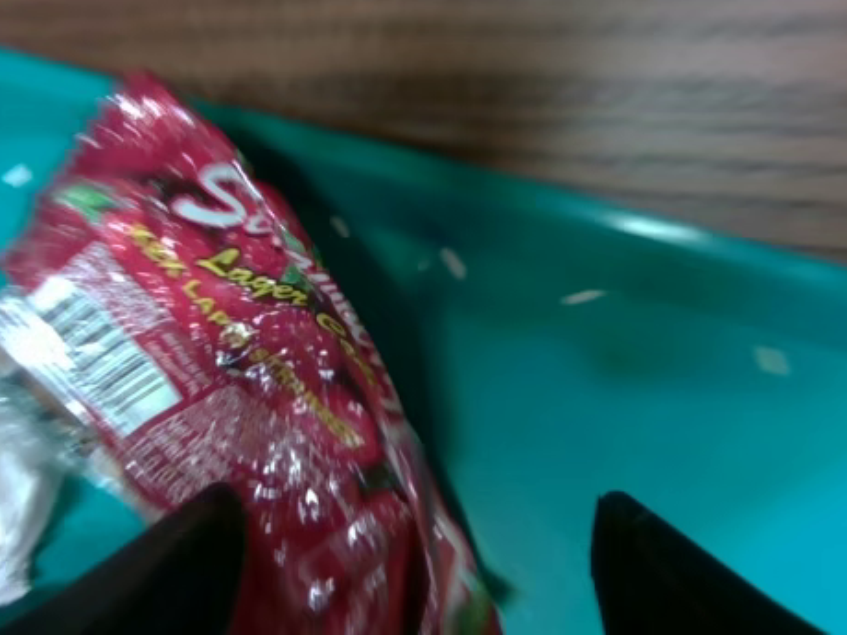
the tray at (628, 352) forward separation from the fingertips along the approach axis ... 3.3 cm
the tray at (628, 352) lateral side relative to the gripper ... right
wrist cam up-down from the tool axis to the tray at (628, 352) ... up by 1.1 cm
